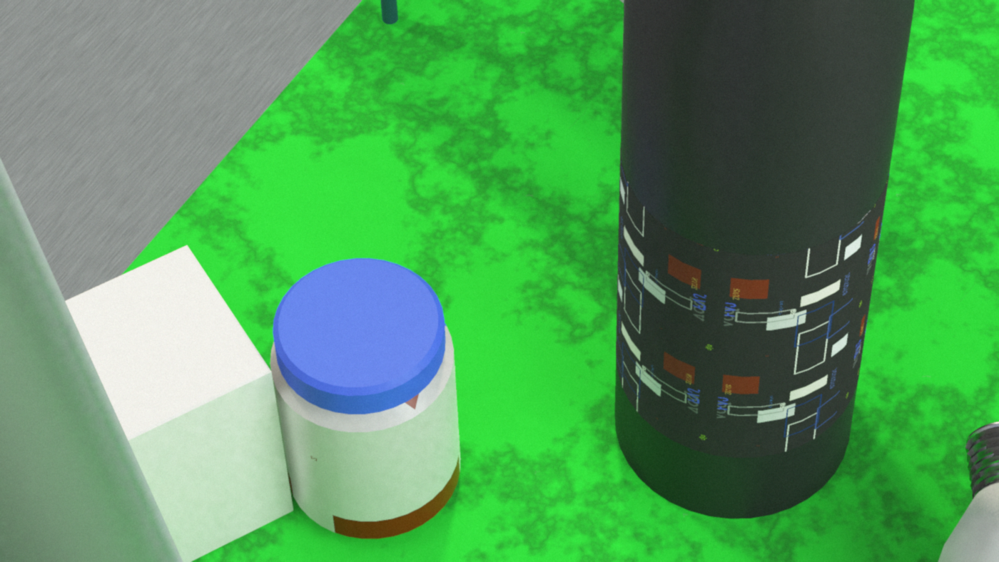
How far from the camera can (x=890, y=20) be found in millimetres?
764

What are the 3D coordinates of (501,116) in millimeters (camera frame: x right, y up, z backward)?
(1, 68, -1062)

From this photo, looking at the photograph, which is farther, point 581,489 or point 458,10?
point 458,10

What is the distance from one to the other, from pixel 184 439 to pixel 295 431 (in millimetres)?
40

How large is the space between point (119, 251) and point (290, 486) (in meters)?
1.05

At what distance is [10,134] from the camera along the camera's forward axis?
204.6cm

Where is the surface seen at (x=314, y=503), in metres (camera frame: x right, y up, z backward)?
(-0.066, -0.080, -0.926)

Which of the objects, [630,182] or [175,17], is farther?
[175,17]

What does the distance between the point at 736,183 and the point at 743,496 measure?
0.17m

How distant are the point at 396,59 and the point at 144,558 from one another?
530mm

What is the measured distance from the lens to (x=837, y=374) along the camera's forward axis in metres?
0.89

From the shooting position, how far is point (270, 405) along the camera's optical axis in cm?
89.1

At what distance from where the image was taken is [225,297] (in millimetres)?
1009

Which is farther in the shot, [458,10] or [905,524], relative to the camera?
[458,10]

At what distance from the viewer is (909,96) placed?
1.06 m

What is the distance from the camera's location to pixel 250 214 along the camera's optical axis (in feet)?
3.39

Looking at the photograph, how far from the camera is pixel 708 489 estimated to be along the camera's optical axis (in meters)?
0.93
